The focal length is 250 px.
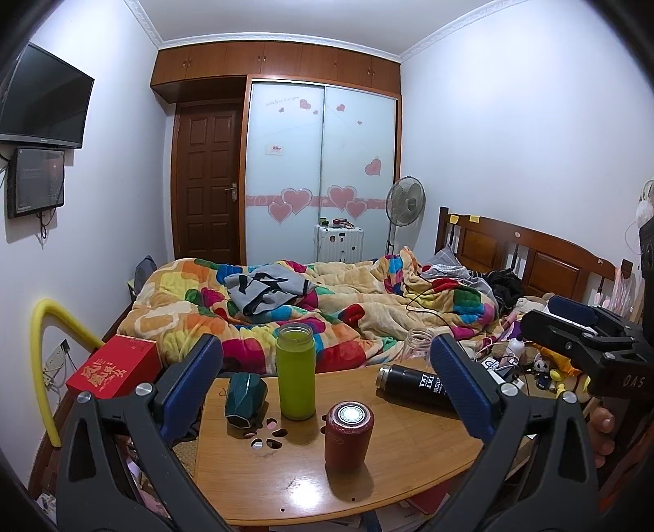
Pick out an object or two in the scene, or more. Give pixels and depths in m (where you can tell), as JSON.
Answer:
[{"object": "green bottle", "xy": [295, 376], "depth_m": 0.363}, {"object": "colourful blanket", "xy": [327, 311]}, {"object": "red cup", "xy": [349, 433], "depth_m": 0.244}, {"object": "wooden table", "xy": [408, 470], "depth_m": 0.277}, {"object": "dark green faceted cup", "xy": [245, 399], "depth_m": 0.363}, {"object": "red box", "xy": [112, 366]}]

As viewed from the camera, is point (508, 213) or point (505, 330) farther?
point (508, 213)

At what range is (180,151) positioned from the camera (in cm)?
233.7

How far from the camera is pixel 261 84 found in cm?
188.1

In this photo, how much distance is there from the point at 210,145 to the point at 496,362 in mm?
3127

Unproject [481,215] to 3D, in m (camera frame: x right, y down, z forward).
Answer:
(1.043, -0.336, 1.453)

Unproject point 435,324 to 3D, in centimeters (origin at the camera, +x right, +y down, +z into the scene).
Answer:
(43.0, 23.9, 92.1)

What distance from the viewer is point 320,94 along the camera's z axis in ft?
6.704

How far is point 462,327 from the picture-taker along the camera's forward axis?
0.886 m

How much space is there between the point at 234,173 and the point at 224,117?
0.703 m

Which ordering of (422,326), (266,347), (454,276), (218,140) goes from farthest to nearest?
(218,140), (454,276), (422,326), (266,347)

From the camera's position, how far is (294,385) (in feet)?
1.208

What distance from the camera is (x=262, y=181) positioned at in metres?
2.182

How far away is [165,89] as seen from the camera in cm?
168.0

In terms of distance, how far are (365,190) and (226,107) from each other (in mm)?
1889

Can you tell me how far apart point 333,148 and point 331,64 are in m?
0.935

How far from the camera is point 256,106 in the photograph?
6.375 feet

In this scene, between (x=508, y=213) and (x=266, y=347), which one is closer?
(x=266, y=347)
